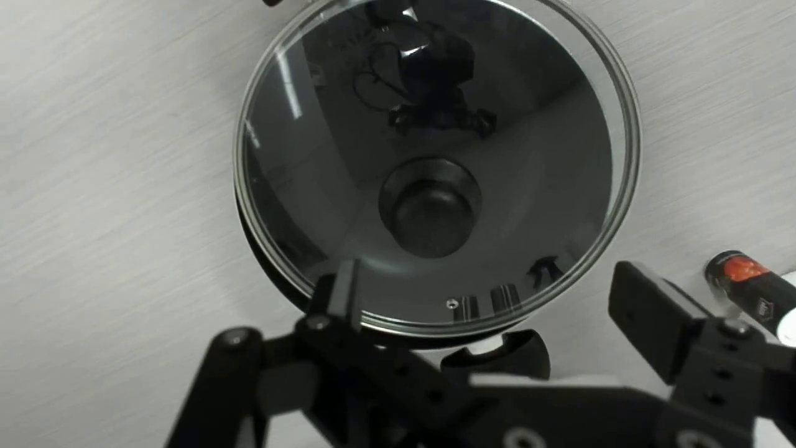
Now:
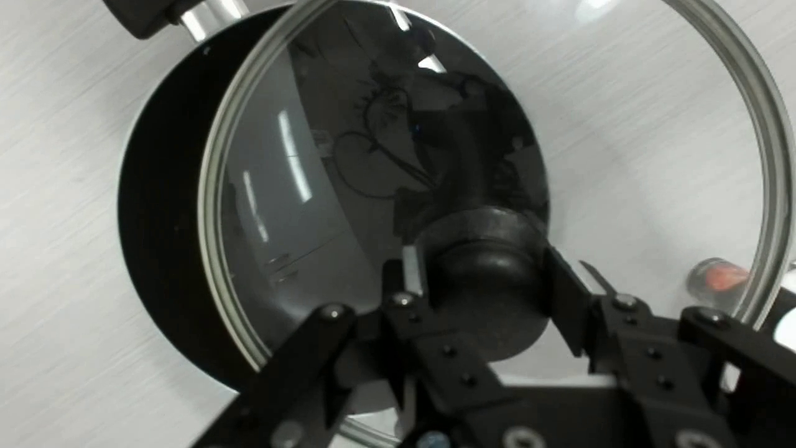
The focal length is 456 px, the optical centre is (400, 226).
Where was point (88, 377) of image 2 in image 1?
[163, 289]
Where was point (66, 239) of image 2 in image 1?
[156, 168]
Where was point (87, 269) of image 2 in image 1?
[172, 197]
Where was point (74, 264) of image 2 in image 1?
[161, 191]
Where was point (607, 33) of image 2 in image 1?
[679, 33]
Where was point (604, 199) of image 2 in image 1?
[644, 187]
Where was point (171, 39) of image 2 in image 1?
out of view
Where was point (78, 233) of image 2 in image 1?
[167, 164]
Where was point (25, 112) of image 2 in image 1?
[129, 47]
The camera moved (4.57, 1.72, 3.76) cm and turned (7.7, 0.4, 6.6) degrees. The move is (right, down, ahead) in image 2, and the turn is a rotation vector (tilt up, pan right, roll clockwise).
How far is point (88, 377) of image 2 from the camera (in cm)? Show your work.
In image 1: (163, 289)
Lens distortion: small
With the camera's turn undone = (163, 289) rotated by (-7.7, -0.4, -6.6) degrees = (164, 382)
Parallax in x = 164 - 88 = 76 px
Pixels from centre = 164 - 400 = -236 px
Depth = (focal length * move right - pixels from centre * move ahead) / parallax = (456 * 4.57 - (-236) * 3.76) / 76 = (2083.92 - (-887.36)) / 76 = 2971.28 / 76 = 39.1 cm
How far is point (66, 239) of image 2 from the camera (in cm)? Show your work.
In image 1: (156, 168)
Lens distortion: small
With the camera's turn undone = (156, 168) rotated by (-7.7, -0.4, -6.6) degrees = (151, 258)
Parallax in x = 151 - 66 = 85 px
Pixels from centre = 151 - 400 = -249 px
Depth = (focal length * move right - pixels from centre * move ahead) / parallax = (456 * 4.57 - (-249) * 3.76) / 85 = (2083.92 - (-936.24)) / 85 = 3020.16 / 85 = 35.5 cm
